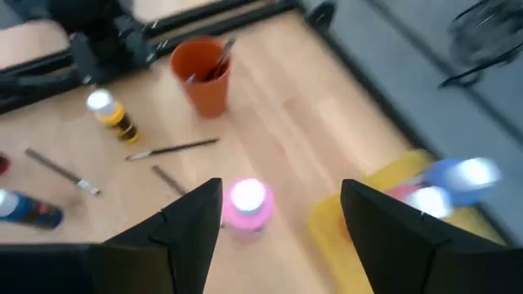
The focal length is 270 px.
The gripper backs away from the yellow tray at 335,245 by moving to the left.
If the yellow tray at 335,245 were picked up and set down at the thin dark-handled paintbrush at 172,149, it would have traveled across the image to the left.
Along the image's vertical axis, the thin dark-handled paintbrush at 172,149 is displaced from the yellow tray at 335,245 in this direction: up.
